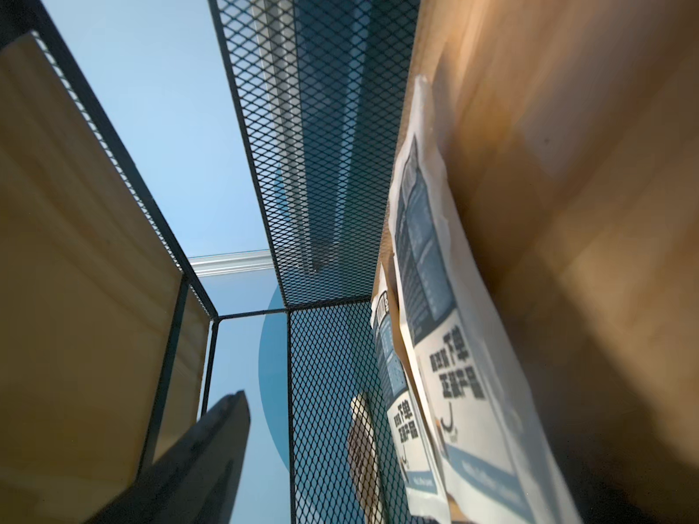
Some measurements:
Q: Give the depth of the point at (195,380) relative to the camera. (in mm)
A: 223 millimeters
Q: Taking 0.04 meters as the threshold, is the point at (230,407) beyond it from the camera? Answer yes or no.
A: yes
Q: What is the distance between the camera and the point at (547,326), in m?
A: 0.071 meters
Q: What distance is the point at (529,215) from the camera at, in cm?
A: 7.1 centimeters
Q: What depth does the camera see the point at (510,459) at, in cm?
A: 6.2 centimeters
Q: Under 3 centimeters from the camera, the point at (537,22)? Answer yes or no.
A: no
